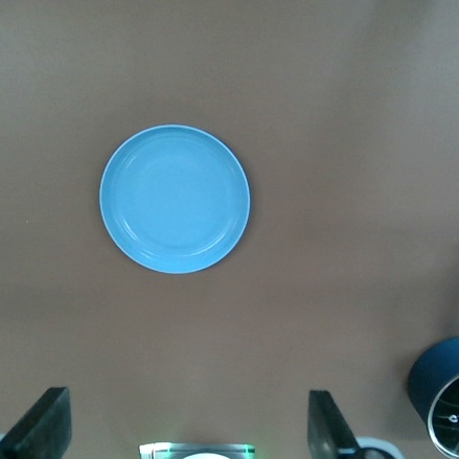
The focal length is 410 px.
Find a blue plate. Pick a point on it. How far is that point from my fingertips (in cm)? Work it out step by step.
Where the fingertips would meet: at (193, 399), depth ≈ 16.4 cm
Blue plate: at (174, 196), depth ≈ 55.6 cm
Forward = object depth - fingertip depth = 55.6 - 16.4 = 39.2 cm
Right of the fingertips ≈ -5.2 cm
Down from the fingertips ≈ -13.7 cm
Straight-line distance = √(forward² + right² + down²) = √(39.2² + (-5.2)² + (-13.7)²) = 41.8 cm
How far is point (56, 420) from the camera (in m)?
0.14
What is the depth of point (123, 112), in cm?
52.9
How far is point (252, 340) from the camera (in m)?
0.63
